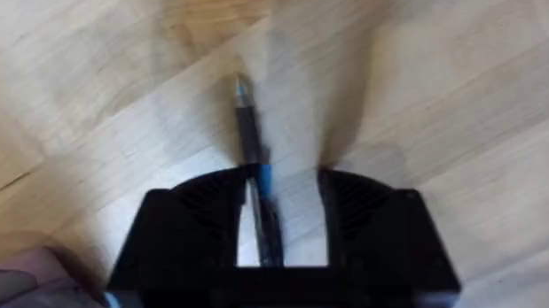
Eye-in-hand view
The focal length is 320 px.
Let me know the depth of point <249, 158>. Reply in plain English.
Point <249, 158> has a depth from the camera of 201 mm.

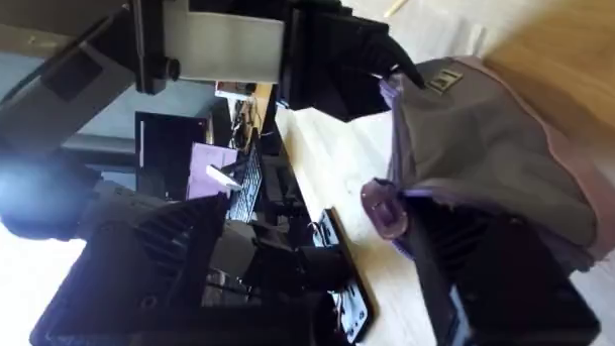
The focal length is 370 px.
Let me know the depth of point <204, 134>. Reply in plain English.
Point <204, 134> has a depth from the camera of 2036 mm.

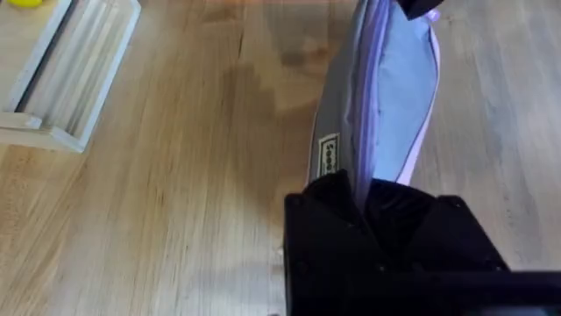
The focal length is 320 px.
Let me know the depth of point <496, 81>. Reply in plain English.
Point <496, 81> has a depth from the camera of 290 mm.

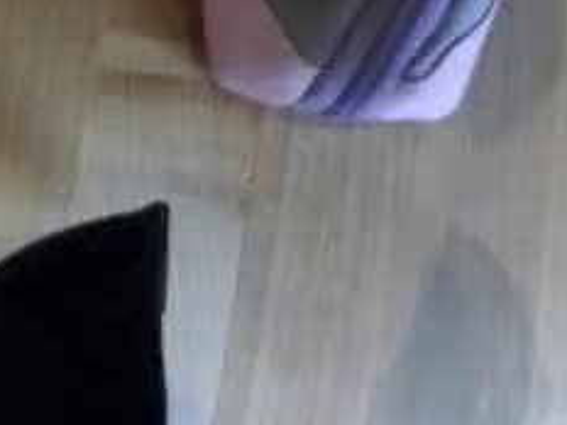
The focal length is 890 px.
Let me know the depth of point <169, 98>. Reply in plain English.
Point <169, 98> has a depth from the camera of 226 mm.

